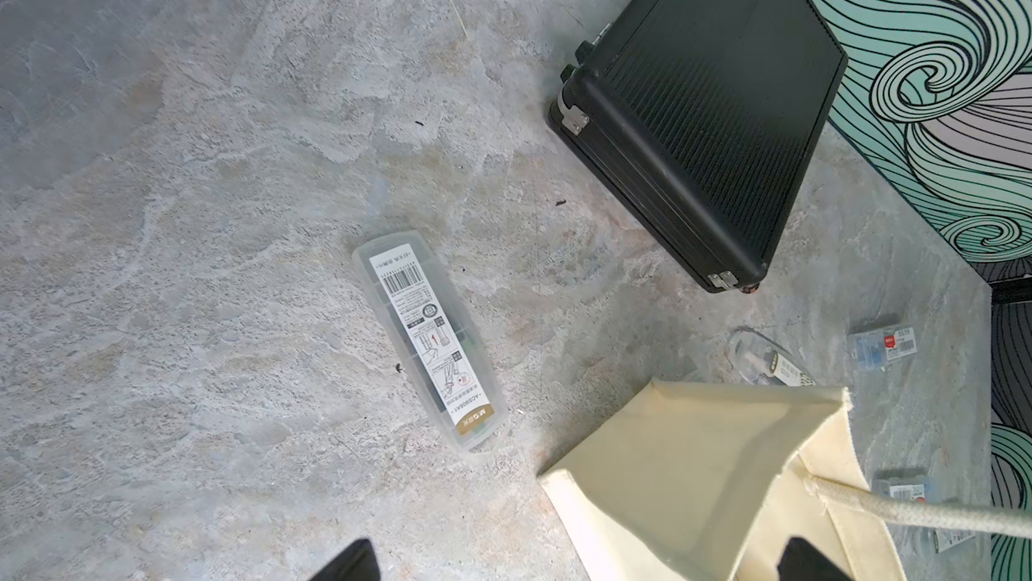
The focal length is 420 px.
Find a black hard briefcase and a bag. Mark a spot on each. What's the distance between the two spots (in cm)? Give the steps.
Black hard briefcase: at (698, 104), depth ≈ 32.5 cm
Bag: at (667, 483), depth ≈ 22.6 cm
Difference across the image ≈ 24.5 cm
Depth difference = 32.5 − 22.6 = 9.9 cm
Straight-line distance = √(difference across the image² + depth difference²) = √(24.5² + 9.9²) = 26.4 cm
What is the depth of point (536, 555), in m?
0.284
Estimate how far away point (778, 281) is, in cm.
44.7
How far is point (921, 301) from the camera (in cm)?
60.7
